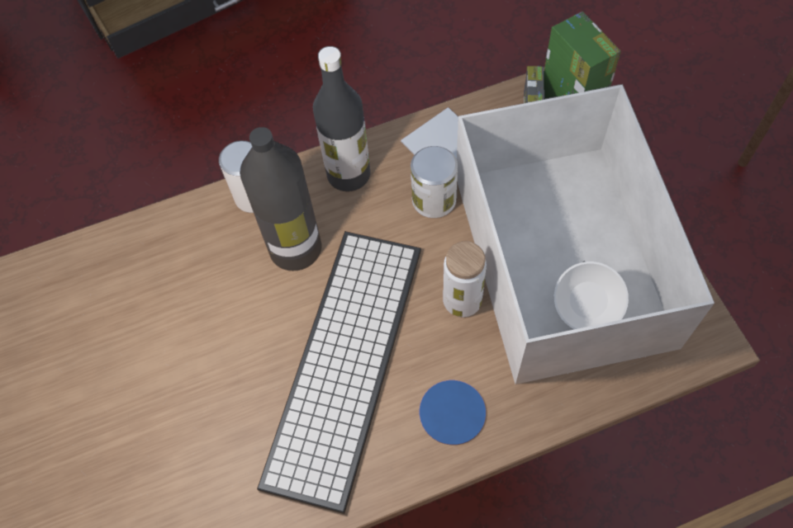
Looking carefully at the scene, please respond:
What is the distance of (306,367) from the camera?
126.6 cm

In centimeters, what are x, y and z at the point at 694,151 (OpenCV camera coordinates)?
(86.3, -32.7, 242.5)

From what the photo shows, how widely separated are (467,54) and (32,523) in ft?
6.256

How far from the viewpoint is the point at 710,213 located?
233.1 cm

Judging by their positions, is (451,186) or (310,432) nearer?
(310,432)

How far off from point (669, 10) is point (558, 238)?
163.2 centimetres

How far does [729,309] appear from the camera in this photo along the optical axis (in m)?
2.198

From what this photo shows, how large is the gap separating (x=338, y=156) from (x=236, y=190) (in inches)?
6.90

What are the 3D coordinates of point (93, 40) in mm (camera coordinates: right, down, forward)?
(-979, -722, 2706)

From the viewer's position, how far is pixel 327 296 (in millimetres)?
1322

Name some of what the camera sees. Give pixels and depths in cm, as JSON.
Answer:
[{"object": "keyboard", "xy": [340, 374], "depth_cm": 126.0}, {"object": "bowl", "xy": [591, 295], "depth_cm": 127.2}]

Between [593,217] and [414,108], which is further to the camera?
[414,108]

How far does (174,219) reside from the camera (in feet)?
4.637

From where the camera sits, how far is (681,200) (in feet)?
7.722

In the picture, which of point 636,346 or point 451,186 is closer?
point 636,346

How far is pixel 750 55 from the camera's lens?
257.6 cm

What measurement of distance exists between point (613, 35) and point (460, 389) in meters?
1.753

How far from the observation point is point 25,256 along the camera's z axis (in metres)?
1.393
